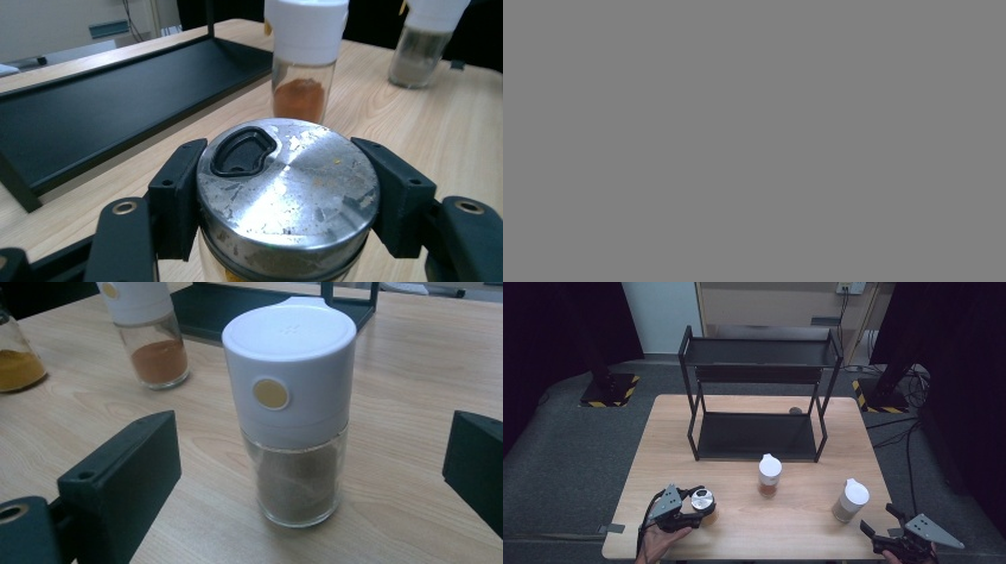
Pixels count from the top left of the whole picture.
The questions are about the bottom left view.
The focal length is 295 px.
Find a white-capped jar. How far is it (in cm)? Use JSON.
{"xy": [293, 407], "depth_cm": 12.1}
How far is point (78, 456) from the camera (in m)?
0.269
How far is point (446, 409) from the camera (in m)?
0.287
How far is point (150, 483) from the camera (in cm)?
7.5
